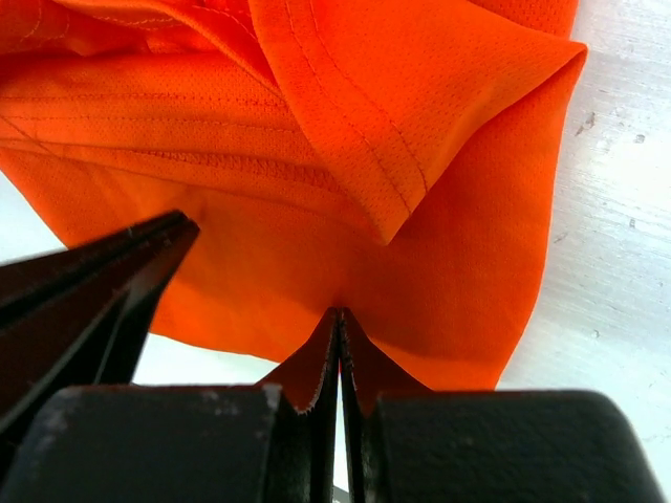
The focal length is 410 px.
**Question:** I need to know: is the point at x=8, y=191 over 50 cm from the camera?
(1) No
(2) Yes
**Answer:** 1

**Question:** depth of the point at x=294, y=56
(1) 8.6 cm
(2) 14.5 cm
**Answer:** 1

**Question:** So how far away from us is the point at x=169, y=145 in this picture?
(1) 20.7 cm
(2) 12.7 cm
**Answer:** 2

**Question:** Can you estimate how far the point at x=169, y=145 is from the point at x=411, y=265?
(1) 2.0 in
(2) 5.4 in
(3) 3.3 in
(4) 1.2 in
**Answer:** 3

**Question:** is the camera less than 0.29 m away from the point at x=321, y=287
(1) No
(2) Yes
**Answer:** 2

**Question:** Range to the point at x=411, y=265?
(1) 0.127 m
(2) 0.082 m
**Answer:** 1

